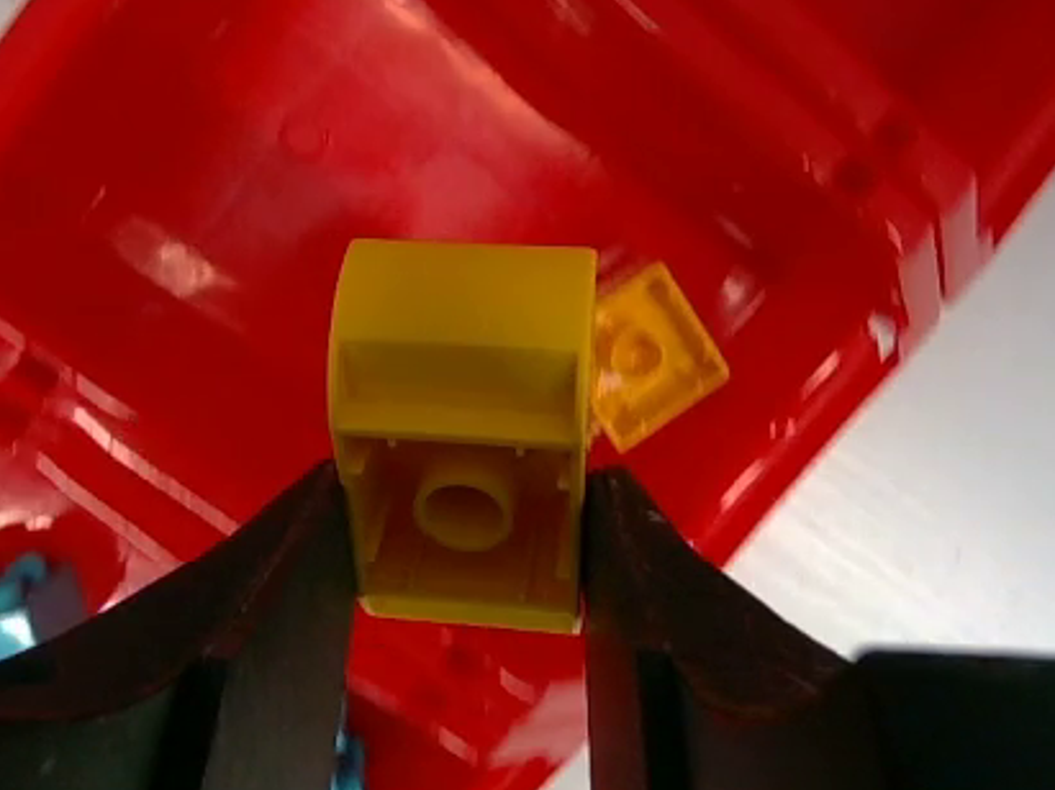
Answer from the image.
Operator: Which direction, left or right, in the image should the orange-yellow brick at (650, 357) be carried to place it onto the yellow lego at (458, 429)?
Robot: left
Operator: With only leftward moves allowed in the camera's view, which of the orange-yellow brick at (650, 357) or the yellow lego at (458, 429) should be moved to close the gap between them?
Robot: the orange-yellow brick
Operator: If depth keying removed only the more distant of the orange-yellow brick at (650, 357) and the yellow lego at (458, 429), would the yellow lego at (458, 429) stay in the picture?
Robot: yes
